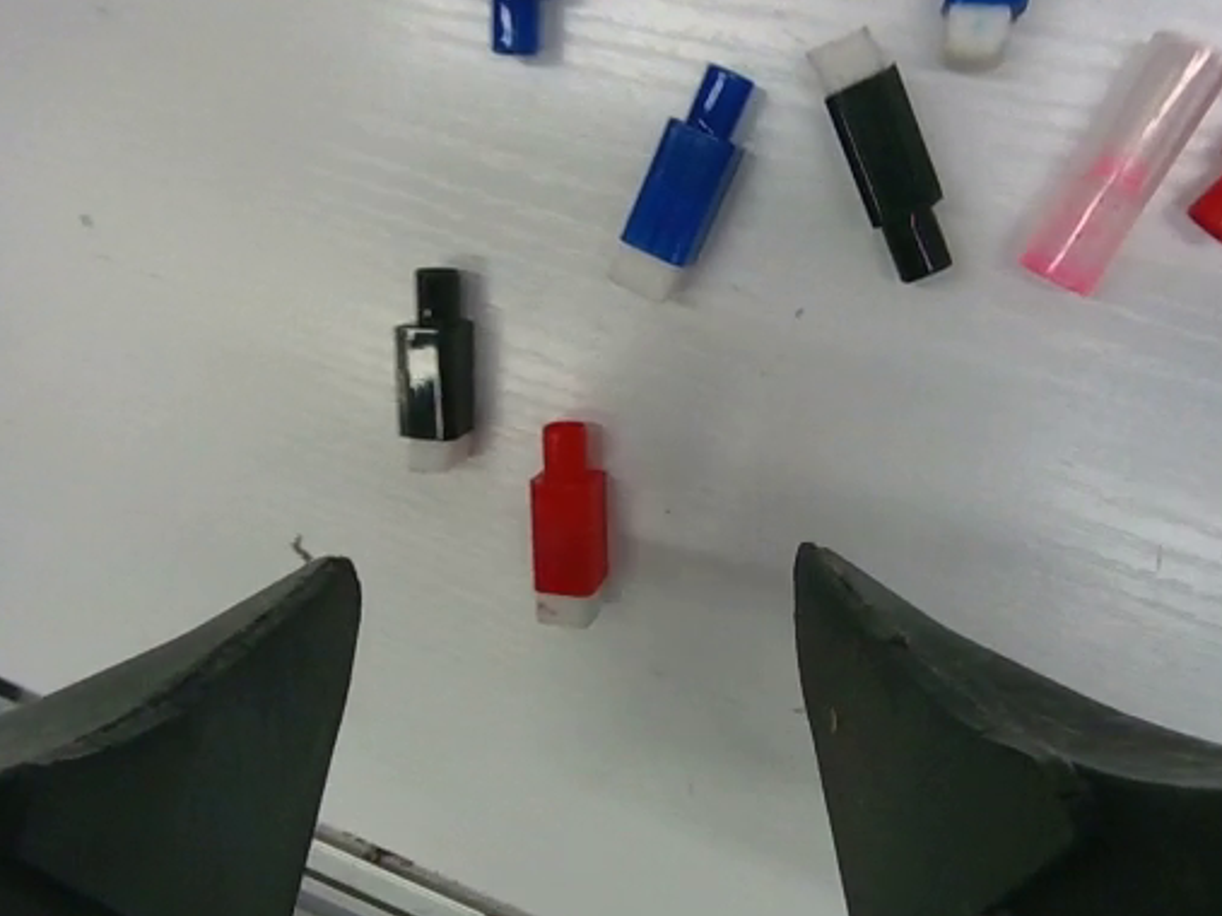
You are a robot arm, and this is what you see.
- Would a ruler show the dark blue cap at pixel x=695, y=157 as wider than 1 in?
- No.
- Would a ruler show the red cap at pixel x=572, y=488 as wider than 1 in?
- No.
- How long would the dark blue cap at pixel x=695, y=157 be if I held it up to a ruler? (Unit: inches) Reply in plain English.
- 1.3 in, roughly.
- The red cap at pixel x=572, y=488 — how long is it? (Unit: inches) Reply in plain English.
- 1.3 in, roughly.
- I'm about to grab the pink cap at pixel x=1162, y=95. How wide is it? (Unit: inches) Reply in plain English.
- The pink cap at pixel x=1162, y=95: about 0.5 in.
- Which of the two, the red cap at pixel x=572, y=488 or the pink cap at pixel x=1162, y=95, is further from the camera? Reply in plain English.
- The red cap, by depth.
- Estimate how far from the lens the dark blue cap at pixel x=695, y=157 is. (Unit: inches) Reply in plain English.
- Roughly 6.3 in.
